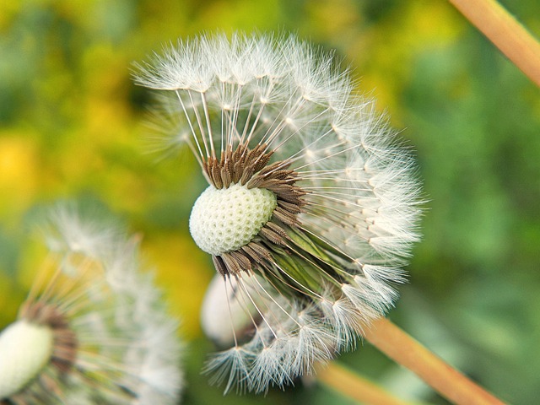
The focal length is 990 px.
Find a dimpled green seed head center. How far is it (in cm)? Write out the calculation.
Position in the image: (229, 217)
Endpoints: (191, 235), (275, 195)
Span in pixels = sqrt((275 - 191)^2 + (235 - 195)^2) = 93 px
Real span ≈ 1.2 cm
Distance = focal length * real span / span in pixels = 990 * 1.2 / 93 = 12.8 cm
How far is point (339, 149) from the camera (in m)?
0.136
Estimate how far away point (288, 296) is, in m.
0.129
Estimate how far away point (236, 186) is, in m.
0.126
